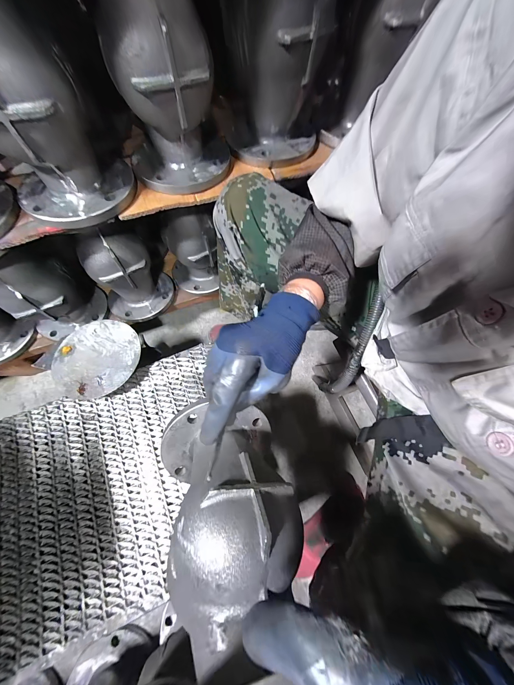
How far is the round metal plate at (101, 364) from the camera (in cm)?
46.0
